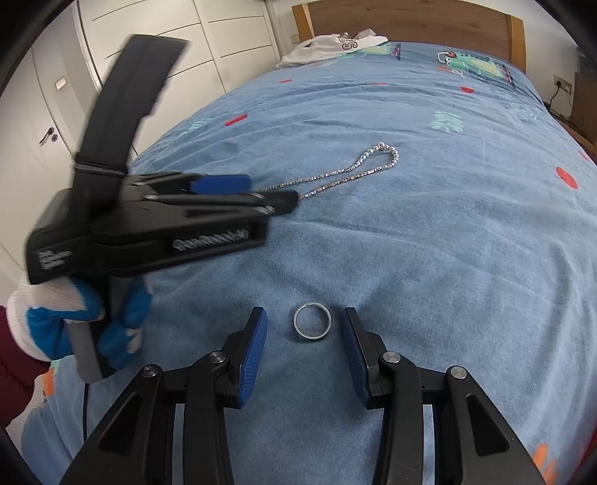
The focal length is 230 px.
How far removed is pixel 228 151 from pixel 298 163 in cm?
12.3

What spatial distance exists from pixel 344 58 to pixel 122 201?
47.27 inches

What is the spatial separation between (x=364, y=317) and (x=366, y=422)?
0.052 metres

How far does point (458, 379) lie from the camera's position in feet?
0.186

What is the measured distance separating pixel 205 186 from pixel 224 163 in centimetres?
9.7

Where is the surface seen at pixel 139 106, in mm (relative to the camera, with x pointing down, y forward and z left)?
(-56, 56, 62)

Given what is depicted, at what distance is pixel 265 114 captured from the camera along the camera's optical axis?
1.097 feet

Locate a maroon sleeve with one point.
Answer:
(14, 373)

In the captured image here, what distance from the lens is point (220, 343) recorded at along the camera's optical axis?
11.9 centimetres

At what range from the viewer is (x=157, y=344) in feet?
0.426

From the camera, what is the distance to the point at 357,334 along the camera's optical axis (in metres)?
0.089

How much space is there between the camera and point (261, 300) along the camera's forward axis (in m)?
0.130

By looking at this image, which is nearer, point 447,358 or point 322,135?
point 447,358

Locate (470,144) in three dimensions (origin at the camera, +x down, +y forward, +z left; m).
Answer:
(-0.126, 0.190, -0.191)

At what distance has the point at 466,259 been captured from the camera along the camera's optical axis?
0.112 metres

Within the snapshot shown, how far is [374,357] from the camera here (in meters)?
0.075

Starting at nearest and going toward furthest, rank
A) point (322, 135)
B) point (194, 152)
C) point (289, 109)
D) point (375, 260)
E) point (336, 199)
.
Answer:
point (375, 260) < point (336, 199) < point (322, 135) < point (194, 152) < point (289, 109)

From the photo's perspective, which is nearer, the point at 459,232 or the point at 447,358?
the point at 447,358
